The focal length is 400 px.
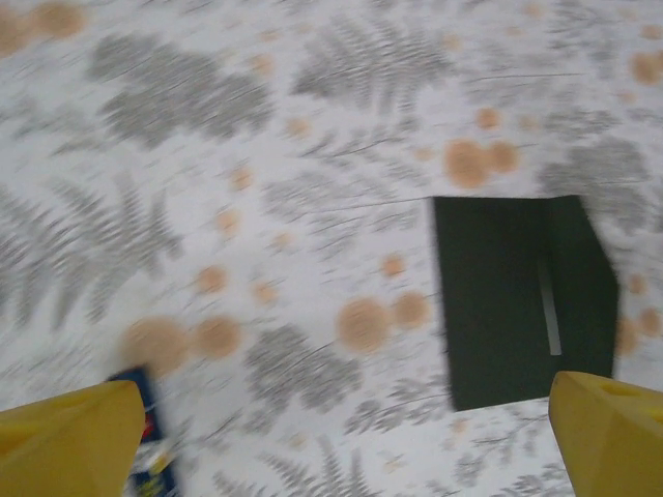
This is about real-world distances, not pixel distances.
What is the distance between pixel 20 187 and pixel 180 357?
0.494 feet

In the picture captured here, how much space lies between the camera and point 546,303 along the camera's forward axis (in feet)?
1.174

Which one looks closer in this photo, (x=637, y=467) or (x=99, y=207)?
(x=637, y=467)

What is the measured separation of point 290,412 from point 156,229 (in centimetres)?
15.8

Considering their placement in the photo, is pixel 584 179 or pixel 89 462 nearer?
pixel 89 462

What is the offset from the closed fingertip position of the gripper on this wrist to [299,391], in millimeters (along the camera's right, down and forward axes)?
(-27, 67, 192)

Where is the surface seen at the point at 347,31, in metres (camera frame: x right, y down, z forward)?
(0.011, -0.190, 0.349)

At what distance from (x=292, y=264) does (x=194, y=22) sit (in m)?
0.204

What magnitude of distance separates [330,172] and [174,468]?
234 millimetres

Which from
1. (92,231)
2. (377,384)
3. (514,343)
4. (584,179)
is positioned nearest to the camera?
(92,231)

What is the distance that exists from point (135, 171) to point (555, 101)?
397 millimetres

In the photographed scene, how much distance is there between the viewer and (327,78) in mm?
336

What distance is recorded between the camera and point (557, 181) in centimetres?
38.9

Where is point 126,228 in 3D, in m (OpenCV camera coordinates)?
(-0.141, -0.014, 0.272)

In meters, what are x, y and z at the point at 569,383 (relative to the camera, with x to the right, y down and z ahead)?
(0.050, 0.029, 0.085)

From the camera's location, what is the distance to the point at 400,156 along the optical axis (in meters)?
0.343

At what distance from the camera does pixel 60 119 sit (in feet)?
0.890

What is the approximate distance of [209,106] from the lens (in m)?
0.303

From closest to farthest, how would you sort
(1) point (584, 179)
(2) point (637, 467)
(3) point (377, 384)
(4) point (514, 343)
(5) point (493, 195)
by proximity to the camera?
1. (2) point (637, 467)
2. (3) point (377, 384)
3. (4) point (514, 343)
4. (5) point (493, 195)
5. (1) point (584, 179)

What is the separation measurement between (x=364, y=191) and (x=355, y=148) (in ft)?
0.120

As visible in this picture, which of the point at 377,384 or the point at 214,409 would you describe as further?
the point at 377,384

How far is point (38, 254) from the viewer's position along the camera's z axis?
254 millimetres

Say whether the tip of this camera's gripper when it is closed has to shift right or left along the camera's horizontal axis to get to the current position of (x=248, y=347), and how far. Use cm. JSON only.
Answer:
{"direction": "left", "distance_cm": 6.2}

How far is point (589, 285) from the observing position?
1.183ft

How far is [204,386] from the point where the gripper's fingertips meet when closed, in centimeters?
20.5

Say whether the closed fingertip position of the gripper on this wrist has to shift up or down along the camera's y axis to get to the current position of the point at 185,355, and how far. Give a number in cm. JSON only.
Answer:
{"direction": "down", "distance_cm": 3.7}

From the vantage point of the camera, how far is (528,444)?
13.01 inches
